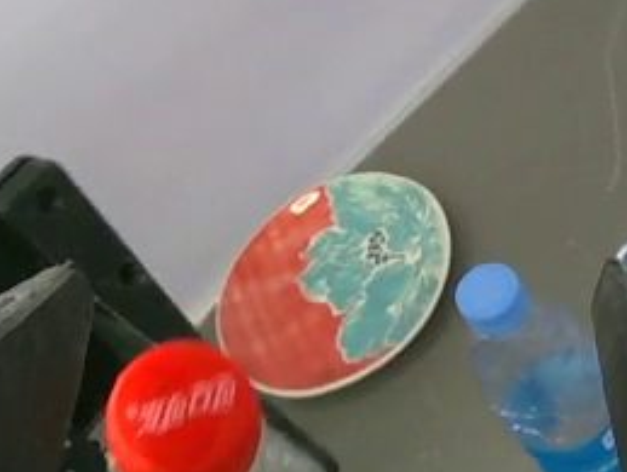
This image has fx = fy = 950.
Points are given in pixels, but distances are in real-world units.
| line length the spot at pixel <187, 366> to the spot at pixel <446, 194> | 64.9 cm. |
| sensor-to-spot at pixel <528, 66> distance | 86.8 cm. |
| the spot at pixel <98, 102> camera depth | 81.9 cm. |
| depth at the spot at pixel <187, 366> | 19.0 cm. |
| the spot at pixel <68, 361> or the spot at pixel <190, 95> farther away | The spot at pixel <190, 95>. |
